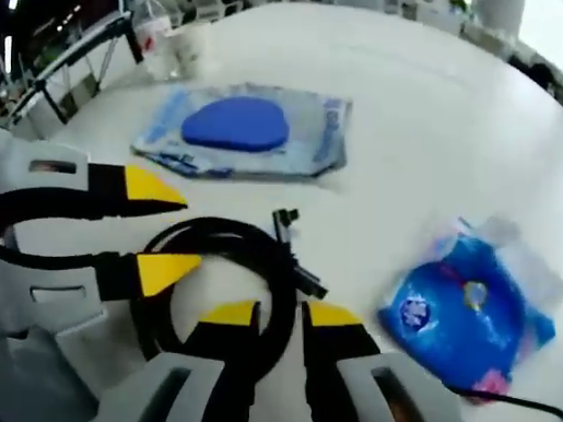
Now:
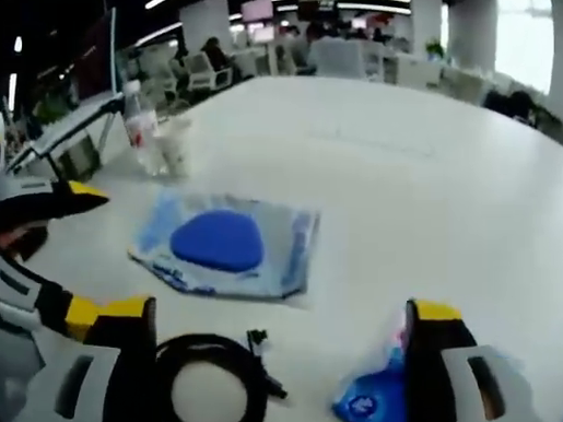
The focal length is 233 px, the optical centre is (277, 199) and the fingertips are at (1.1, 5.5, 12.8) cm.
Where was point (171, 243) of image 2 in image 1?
[181, 130]
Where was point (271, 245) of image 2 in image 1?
[298, 125]
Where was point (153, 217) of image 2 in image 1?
[161, 111]
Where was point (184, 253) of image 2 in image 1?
[196, 137]
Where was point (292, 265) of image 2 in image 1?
[325, 142]
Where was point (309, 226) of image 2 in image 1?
[342, 109]
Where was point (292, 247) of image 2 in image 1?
[324, 125]
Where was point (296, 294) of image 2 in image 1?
[330, 171]
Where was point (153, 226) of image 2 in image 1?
[161, 119]
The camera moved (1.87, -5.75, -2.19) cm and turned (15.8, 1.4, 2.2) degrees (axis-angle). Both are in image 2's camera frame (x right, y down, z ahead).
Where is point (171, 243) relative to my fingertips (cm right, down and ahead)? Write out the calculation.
Match in image 1: (181, 130)
Lens distortion: too large to triangulate
Estimated depth ≈ 24.6 cm
Right of the camera ≈ -12.3 cm
Down from the camera ≈ 5.1 cm
From the fingertips = (right, down, depth) - fingertips = (-12.3, 5.1, 24.6) - (1.1, 5.5, 12.8) = (-13.4, -0.4, 11.8) cm
Between the fingers? no
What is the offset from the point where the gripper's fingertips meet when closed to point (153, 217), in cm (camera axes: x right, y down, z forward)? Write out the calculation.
Match in image 1: (161, 111)
Lens distortion: too large to triangulate
Estimated depth ≈ 27.5 cm
Right of the camera ≈ -16.4 cm
Down from the camera ≈ 2.3 cm
From the fingertips = (right, down, depth) - fingertips = (-16.4, 2.3, 27.5) - (1.1, 5.5, 12.8) = (-17.5, -3.2, 14.7) cm
Between the fingers? no
